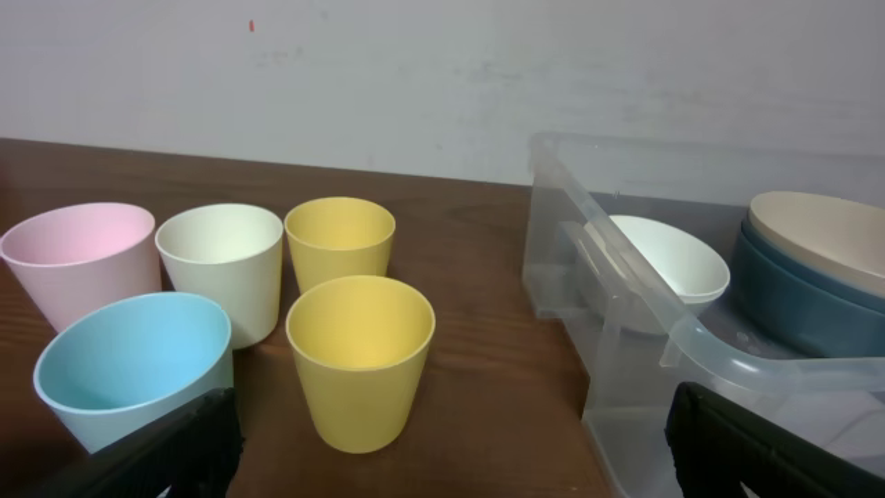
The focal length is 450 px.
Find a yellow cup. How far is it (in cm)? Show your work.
Location: (361, 323)
Edges: (347, 277), (392, 440)
Size in pixels = √((392 - 347)² + (440 - 277)²) = 169 px
Actual size ≈ 9.9 cm
Distance from the camera = focal length × actual size / size in pixels = 450 × 9.9 / 169 = 26.4 cm
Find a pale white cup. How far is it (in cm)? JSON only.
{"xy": [219, 241], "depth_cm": 32.5}
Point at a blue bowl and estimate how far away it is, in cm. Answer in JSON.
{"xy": [822, 324], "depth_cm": 33.8}
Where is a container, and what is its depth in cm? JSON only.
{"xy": [683, 184], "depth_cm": 40.3}
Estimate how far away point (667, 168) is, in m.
0.394
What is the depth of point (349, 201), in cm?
34.7
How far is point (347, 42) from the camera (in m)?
0.517
